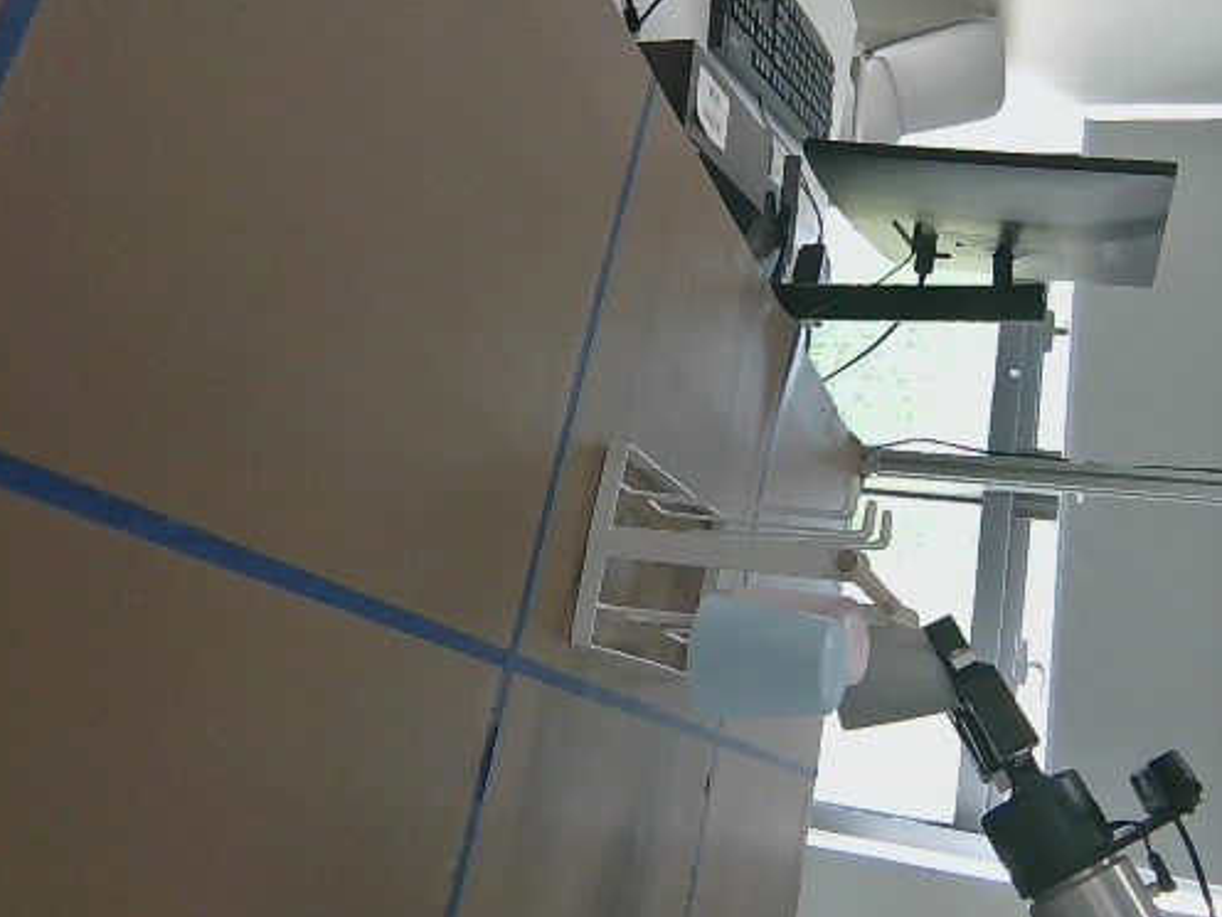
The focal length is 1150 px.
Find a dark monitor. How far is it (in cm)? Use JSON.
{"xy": [1072, 218], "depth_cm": 108.5}
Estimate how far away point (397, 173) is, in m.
0.518
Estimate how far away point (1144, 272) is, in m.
1.260
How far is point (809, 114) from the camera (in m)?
1.440
